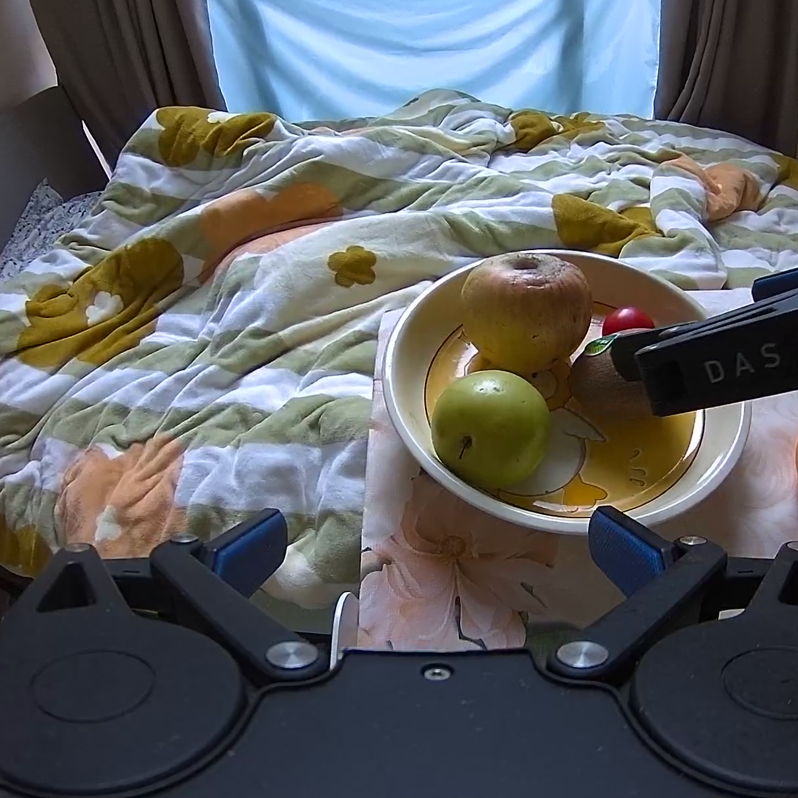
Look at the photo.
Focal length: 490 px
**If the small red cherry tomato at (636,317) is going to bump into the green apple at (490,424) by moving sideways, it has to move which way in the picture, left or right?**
left

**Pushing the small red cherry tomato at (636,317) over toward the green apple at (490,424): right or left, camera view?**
left

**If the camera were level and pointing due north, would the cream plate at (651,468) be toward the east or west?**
east

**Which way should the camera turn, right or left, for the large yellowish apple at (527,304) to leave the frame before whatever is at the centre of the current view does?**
left

